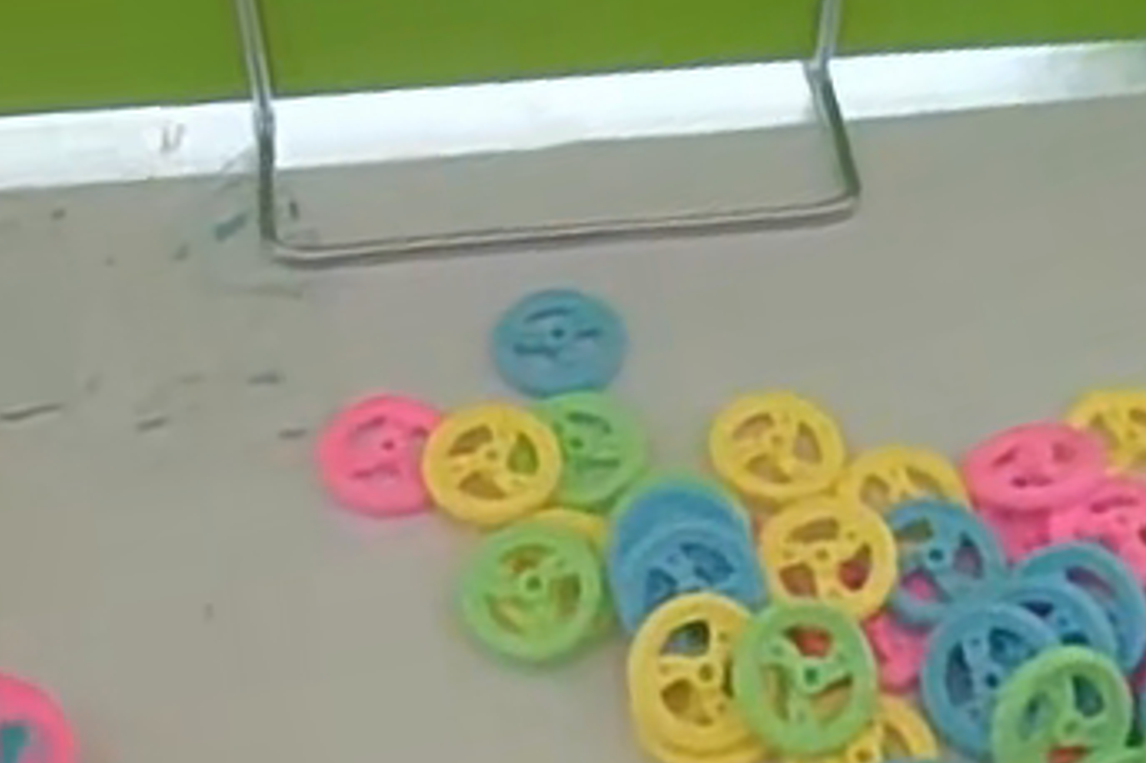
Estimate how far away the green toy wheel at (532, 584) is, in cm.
39.4
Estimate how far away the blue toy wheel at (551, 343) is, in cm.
44.9
